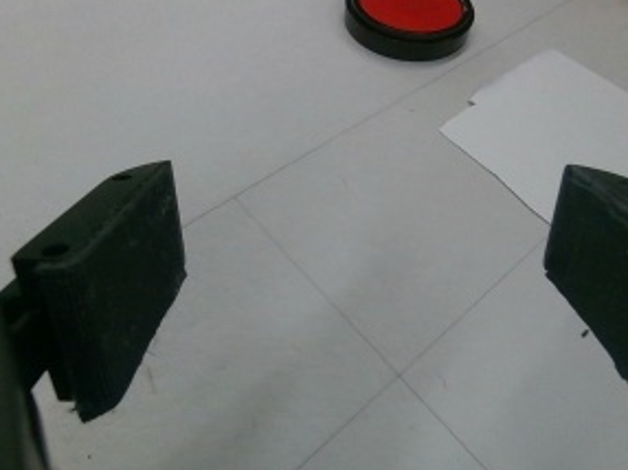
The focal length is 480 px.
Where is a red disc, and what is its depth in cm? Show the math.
Position in the image: (407, 1)
Endpoints: (361, 3), (460, 3)
Apparent size = 460 - 361 = 99 px
Physical size: about 5.4 cm
Distance from the camera = focal length * physical size / apparent size = 480 * 5.4 / 99 = 26.2 cm
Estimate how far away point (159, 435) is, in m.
0.14
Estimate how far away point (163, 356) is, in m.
0.15
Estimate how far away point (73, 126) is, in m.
0.20
